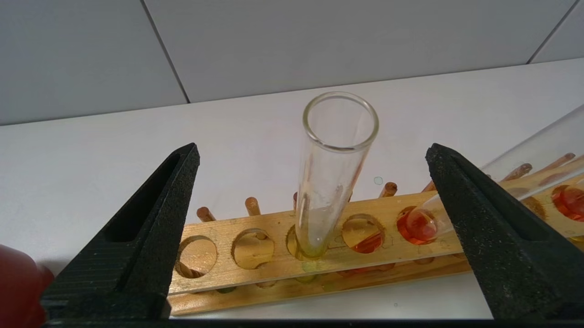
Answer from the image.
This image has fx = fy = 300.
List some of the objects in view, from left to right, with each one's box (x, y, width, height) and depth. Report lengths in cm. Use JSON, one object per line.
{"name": "wooden test tube rack", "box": [168, 164, 416, 151], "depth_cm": 15.6}
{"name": "clear glass test tube", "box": [295, 92, 84, 166], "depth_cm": 7.9}
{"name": "red object", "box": [396, 209, 41, 36], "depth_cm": 15.2}
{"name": "red object", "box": [552, 186, 32, 36], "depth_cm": 16.0}

